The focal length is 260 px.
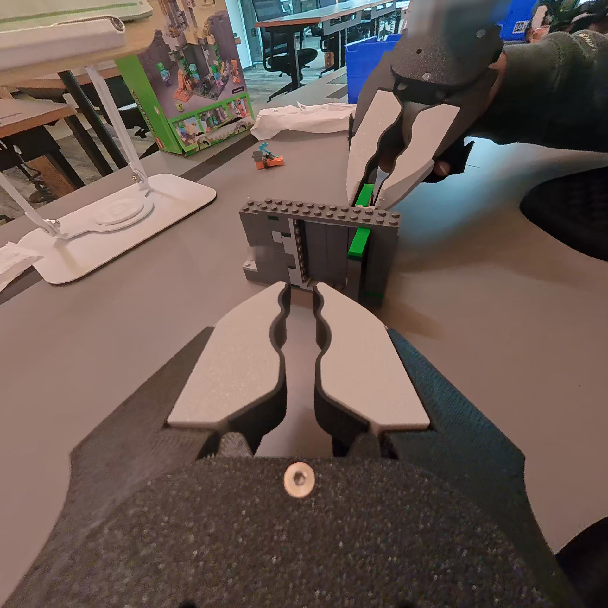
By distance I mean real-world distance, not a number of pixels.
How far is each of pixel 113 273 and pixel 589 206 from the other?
47.6 cm

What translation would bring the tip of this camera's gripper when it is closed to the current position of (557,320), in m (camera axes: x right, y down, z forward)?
(0.187, 0.021, 0.043)

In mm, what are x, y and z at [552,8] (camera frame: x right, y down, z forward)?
(536, -636, 550)

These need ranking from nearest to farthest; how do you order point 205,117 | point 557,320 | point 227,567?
point 227,567
point 557,320
point 205,117

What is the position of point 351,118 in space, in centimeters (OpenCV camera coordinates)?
(8.3, -32.4, 44.5)

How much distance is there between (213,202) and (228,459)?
369mm

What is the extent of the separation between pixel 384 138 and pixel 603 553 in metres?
0.267

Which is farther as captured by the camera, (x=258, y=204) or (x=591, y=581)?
(x=258, y=204)

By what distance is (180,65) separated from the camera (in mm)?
424

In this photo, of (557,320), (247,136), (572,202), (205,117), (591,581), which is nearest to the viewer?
(591,581)

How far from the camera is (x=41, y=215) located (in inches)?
15.09

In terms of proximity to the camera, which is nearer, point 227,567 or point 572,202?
point 227,567

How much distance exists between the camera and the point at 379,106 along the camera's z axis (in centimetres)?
20.7

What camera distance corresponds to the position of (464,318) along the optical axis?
197mm

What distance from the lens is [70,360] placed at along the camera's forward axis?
20.8cm

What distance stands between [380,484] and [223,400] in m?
0.041

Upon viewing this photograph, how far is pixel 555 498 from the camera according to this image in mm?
126

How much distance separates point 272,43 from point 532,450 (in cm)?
392.4

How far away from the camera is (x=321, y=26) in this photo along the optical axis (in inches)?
98.56

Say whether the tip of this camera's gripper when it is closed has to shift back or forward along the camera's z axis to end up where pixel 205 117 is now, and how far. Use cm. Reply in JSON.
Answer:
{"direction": "forward", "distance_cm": 33.8}

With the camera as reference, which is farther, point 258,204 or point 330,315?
point 258,204

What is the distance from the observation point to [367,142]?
208 millimetres

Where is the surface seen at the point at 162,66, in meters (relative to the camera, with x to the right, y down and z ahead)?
(-0.226, -0.380, 0.408)

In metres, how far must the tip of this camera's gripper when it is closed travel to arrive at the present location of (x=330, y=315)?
0.046

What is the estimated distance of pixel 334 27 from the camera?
2611 millimetres

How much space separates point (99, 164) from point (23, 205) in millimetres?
1749

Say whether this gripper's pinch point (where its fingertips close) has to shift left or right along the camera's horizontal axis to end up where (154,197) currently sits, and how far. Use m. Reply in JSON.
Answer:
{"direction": "left", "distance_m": 0.221}
